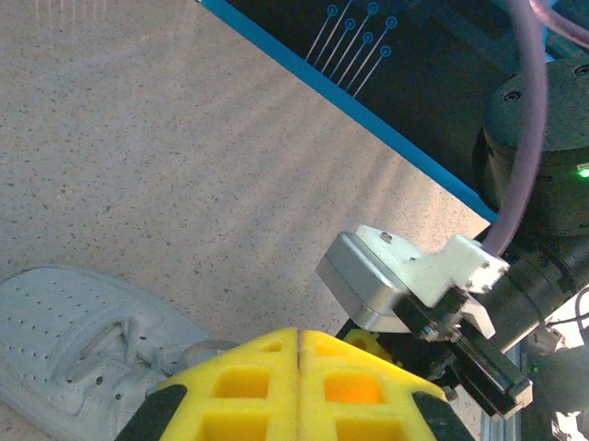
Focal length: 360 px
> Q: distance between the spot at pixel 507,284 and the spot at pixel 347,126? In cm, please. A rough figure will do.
around 43 centimeters
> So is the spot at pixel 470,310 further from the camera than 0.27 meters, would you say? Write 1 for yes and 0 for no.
0
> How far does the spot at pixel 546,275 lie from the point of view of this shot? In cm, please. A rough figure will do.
around 19 centimeters
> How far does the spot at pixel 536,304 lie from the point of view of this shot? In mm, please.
around 188 millimeters
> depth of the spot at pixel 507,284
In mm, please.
around 191 millimeters
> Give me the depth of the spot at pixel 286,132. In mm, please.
around 495 millimeters
